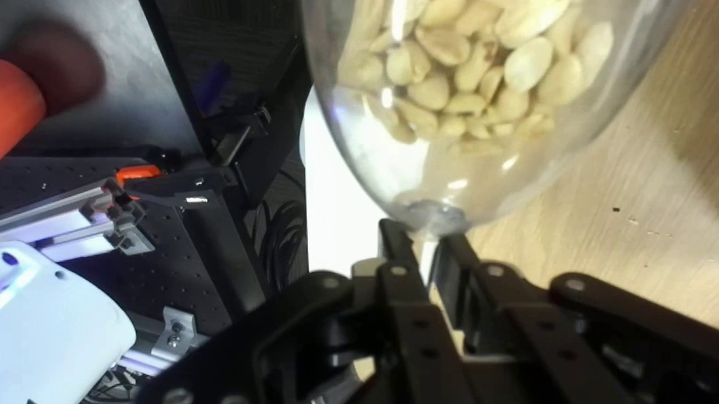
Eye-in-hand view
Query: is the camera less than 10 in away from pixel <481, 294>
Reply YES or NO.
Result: YES
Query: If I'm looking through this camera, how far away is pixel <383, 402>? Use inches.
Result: 3.4
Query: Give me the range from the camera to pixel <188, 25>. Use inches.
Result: 47.8
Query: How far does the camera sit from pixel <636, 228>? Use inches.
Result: 14.4
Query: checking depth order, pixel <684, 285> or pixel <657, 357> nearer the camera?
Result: pixel <657, 357>
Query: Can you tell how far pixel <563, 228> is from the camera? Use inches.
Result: 15.0
